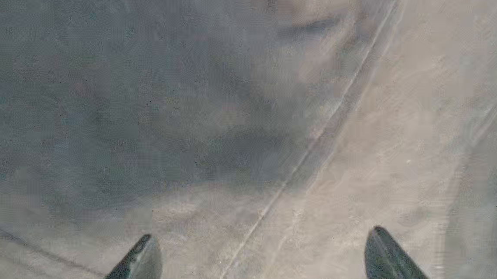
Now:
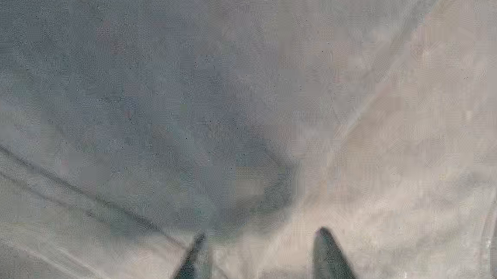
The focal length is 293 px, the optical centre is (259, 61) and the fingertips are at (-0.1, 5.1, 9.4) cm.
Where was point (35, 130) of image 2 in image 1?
[39, 214]
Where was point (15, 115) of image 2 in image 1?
[23, 204]
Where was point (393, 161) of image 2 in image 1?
[353, 206]
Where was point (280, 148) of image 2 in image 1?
[252, 209]
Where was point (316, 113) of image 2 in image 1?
[280, 176]
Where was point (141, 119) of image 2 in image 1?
[134, 198]
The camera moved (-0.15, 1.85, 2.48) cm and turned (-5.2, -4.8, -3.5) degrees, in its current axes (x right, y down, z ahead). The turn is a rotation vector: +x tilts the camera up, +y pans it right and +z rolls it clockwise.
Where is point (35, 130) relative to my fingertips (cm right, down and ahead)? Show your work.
In image 1: (39, 214)
Lens distortion: small
Corrected for the turn = (39, 214) rotated by (5.2, 4.8, 3.5) degrees = (75, 163)
Disparity in x = 75 - 35 = 40 px
Pixels from centre = 75 - 259 = -184 px
Depth = (focal length × move right - pixels from centre × move ahead) / disparity = (293 × (-0.15) - (-184) × 2.48) / 40 = (-43.95 - (-456.32)) / 40 = 412.37 / 40 = 10.3 cm
Right of the camera = (x - centre x) × depth / focal length = (35 - 259) × 10.3 / 293 = -7.9 cm
Down from the camera = (y - centre y) × depth / focal length = (130 - 61) × 10.3 / 293 = 2.4 cm
From the fingertips = (right, down, depth) - fingertips = (-7.9, 2.4, 10.3) - (-0.1, 5.1, 9.4) = (-7.8, -2.7, 0.9) cm
Would the fingertips close on that exact spot? no
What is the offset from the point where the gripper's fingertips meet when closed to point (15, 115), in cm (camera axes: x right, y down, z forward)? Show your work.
In image 1: (23, 204)
Lens distortion: small
Corrected for the turn = (23, 204) rotated by (5.2, 4.8, 3.5) degrees = (62, 153)
Disparity in x = 62 - 15 = 47 px
Pixels from centre = 62 - 259 = -197 px
Depth = (focal length × move right - pixels from centre × move ahead) / disparity = (293 × (-0.15) - (-197) × 2.48) / 47 = (-43.95 - (-488.56)) / 47 = 444.61 / 47 = 9.5 cm
Right of the camera = (x - centre x) × depth / focal length = (15 - 259) × 9.5 / 293 = -7.9 cm
Down from the camera = (y - centre y) × depth / focal length = (115 - 61) × 9.5 / 293 = 1.8 cm
From the fingertips = (right, down, depth) - fingertips = (-7.9, 1.8, 9.5) - (-0.1, 5.1, 9.4) = (-7.8, -3.3, 0.1) cm
Would the fingertips close on that exact spot? no
